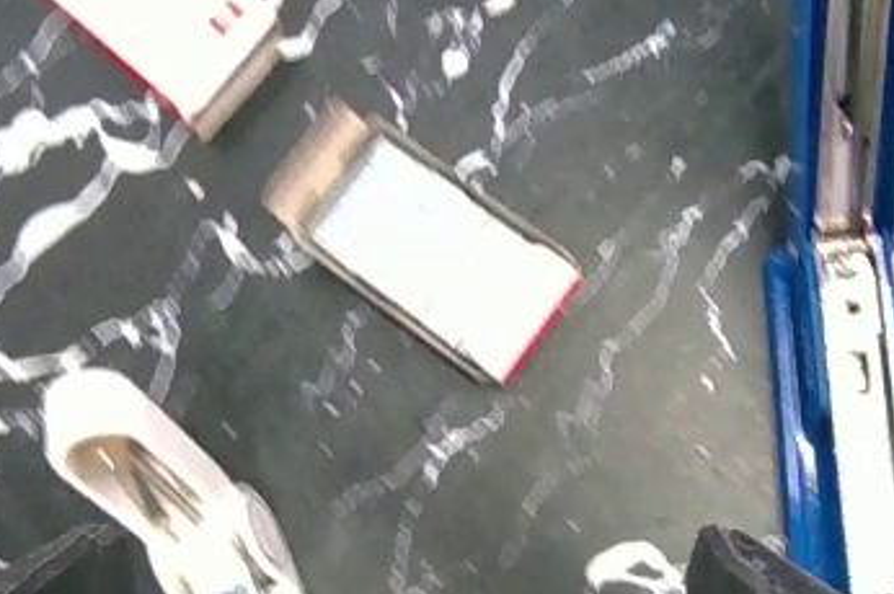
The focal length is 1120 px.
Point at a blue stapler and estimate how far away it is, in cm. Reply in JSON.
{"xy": [851, 460], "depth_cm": 26.1}
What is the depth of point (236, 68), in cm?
30.8
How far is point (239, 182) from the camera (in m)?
0.320
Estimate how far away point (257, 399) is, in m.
0.313
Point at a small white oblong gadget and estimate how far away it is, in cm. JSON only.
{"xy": [127, 460], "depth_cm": 25.8}
